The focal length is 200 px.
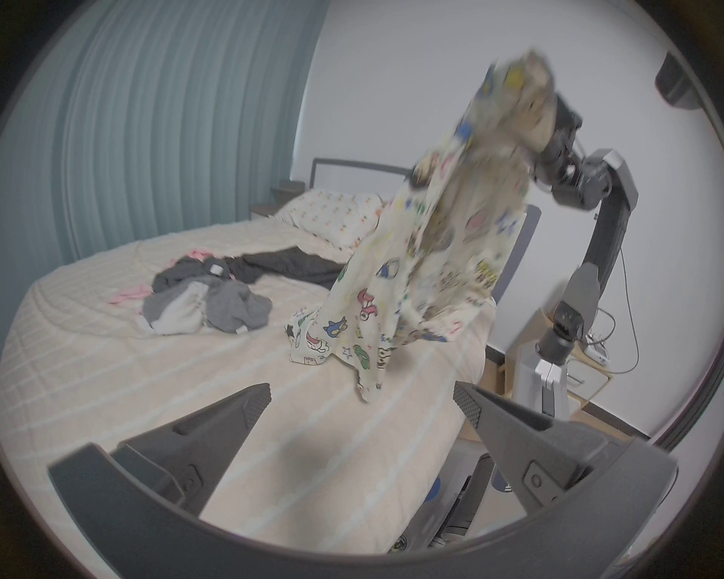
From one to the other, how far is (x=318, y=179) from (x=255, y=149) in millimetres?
586

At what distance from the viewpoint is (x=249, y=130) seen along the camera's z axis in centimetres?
107.2

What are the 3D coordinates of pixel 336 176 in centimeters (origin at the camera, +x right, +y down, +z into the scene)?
(-16.2, -77.1, 122.6)

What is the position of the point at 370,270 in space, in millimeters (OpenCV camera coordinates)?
(12, -23, 241)

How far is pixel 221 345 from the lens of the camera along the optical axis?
35.5cm

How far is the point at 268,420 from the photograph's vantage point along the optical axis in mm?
260

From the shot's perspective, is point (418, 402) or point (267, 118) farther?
point (267, 118)

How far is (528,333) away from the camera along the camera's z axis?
2.574 feet

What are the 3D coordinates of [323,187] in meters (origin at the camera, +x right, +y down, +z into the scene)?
(-0.272, -0.740, 1.319)

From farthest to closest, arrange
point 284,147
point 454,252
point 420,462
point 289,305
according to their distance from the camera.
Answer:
point 284,147 → point 289,305 → point 420,462 → point 454,252

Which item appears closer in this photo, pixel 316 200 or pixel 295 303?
pixel 295 303

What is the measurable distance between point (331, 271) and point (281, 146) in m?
1.460

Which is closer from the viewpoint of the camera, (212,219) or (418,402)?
(418,402)

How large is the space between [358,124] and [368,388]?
4.657 ft

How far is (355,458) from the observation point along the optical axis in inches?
9.39

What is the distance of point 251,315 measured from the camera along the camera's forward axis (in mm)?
406

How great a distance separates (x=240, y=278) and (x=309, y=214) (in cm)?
69.5

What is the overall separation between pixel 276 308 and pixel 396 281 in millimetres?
393

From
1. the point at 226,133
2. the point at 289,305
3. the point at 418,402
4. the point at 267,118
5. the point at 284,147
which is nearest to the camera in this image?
the point at 418,402

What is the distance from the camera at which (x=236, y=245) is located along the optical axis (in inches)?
30.73

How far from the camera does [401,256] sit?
0.199m

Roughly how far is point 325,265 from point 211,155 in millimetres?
1252

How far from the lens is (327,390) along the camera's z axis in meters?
0.334
